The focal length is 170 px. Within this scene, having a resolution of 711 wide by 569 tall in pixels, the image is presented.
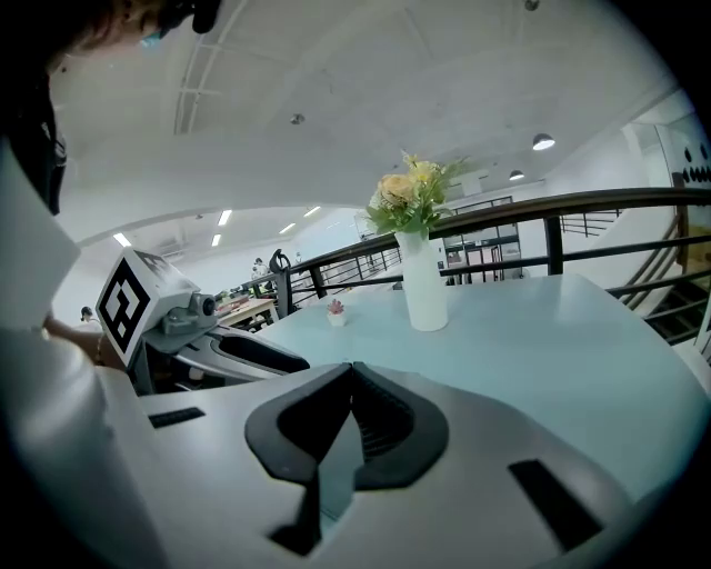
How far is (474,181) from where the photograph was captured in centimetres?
452.5

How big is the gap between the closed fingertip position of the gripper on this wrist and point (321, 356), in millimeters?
327

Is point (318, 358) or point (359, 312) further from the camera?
point (359, 312)

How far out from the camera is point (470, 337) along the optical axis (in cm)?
30.0

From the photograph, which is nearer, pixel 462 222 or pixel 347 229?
pixel 462 222

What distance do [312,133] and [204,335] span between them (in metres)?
3.85

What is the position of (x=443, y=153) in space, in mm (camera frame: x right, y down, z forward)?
(2513, -3646, 3823)

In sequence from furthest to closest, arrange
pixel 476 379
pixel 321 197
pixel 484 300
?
pixel 321 197 > pixel 484 300 > pixel 476 379

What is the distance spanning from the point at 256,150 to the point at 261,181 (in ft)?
1.83

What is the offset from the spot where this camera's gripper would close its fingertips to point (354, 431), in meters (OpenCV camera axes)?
(0.005, 0.143, 0.068)

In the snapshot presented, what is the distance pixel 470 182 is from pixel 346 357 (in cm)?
682.1

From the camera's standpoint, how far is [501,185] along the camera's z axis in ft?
13.57

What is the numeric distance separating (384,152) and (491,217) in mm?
4321

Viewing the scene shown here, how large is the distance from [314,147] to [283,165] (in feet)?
2.60

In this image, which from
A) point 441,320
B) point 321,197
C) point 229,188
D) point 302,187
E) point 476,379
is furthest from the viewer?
point 321,197

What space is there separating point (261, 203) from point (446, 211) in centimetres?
304.3

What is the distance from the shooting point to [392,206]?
308 millimetres

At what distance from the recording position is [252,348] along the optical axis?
0.16 meters

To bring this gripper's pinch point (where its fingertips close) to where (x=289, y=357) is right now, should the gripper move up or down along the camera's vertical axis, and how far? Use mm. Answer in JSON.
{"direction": "down", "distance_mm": 26}

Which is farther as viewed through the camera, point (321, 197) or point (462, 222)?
point (321, 197)

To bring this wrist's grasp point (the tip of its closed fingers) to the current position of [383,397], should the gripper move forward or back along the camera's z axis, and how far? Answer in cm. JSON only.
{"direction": "back", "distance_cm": 3.6}

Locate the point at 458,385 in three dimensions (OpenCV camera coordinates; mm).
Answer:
(154, 158, 207)

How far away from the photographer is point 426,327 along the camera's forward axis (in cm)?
37.4

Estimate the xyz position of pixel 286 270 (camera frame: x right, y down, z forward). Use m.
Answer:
(-0.489, -0.072, 1.122)

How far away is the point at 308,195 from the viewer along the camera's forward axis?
3.10m

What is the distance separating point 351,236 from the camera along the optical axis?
5692 mm

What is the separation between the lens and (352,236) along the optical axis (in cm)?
569.1
